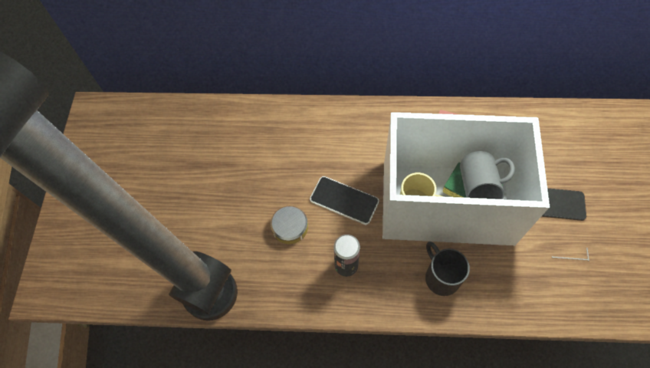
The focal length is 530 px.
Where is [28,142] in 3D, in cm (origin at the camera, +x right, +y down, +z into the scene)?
(-34.3, -4.8, 60.8)

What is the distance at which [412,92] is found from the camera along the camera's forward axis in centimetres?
154.5

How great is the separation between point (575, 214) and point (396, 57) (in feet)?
1.95

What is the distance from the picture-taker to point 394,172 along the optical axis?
3.406 feet

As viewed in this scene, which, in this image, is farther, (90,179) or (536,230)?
(536,230)

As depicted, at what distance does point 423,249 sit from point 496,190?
0.21 m

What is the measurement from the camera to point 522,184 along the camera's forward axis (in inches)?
44.39

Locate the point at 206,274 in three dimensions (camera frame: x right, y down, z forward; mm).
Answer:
(-233, 177, 1033)

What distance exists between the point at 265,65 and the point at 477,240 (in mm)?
736

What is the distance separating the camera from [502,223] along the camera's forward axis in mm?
1081

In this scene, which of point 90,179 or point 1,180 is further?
point 1,180

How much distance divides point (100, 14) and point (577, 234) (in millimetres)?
1258

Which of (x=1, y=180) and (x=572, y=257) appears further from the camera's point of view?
(x=1, y=180)

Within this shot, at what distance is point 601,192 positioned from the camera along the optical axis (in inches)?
48.94

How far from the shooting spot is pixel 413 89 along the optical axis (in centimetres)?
153.1

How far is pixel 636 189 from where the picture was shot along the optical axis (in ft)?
4.08

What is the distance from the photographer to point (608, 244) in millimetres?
1187
